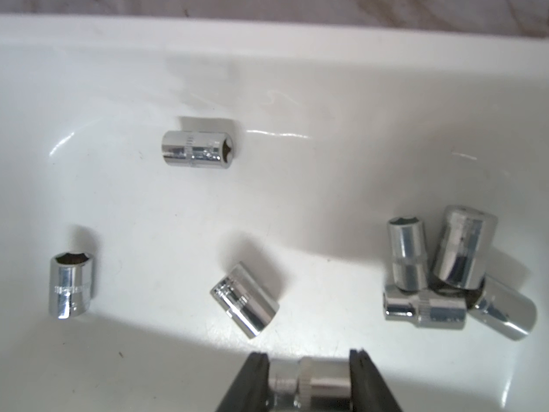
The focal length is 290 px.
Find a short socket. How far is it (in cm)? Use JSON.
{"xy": [70, 278], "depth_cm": 13.6}
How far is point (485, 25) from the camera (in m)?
0.11
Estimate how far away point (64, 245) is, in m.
0.14
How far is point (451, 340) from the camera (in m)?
0.12
